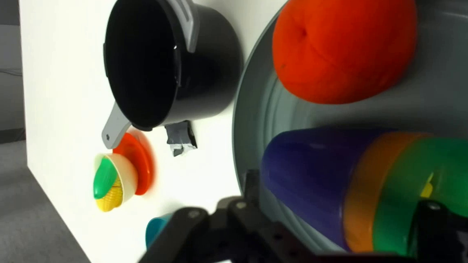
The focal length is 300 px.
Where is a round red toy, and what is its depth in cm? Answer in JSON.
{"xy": [343, 49], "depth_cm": 14.4}
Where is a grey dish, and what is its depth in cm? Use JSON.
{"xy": [457, 101], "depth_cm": 18.0}
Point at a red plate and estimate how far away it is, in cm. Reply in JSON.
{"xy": [141, 159], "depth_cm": 41.8}
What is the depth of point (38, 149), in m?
0.763
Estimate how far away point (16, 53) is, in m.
2.126
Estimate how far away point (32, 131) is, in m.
0.766
